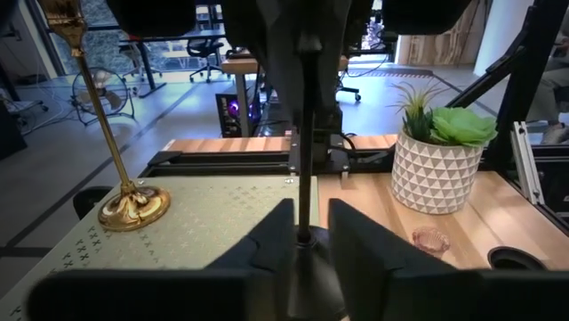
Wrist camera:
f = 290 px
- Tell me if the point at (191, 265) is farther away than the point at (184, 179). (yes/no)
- no
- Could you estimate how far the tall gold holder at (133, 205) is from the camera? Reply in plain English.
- From where the picture was taken, the tall gold holder at (133, 205) is about 11.1 in away.
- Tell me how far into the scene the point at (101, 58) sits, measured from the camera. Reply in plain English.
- The z-distance from the camera to the point at (101, 58) is 165.3 in.
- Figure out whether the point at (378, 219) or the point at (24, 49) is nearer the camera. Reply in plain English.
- Checking the point at (24, 49) against the point at (378, 219), the one with less depth is the point at (378, 219).
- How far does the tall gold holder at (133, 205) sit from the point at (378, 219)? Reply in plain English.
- The Euclidean distance from the point at (378, 219) to the tall gold holder at (133, 205) measures 14.7 in.
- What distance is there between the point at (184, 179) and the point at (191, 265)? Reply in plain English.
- The actual distance between the point at (184, 179) and the point at (191, 265) is close to 5.5 in.
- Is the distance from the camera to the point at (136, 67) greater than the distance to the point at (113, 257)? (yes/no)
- yes
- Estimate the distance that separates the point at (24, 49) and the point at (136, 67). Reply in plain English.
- Straight-line distance, the point at (24, 49) to the point at (136, 67): 55.8 in.
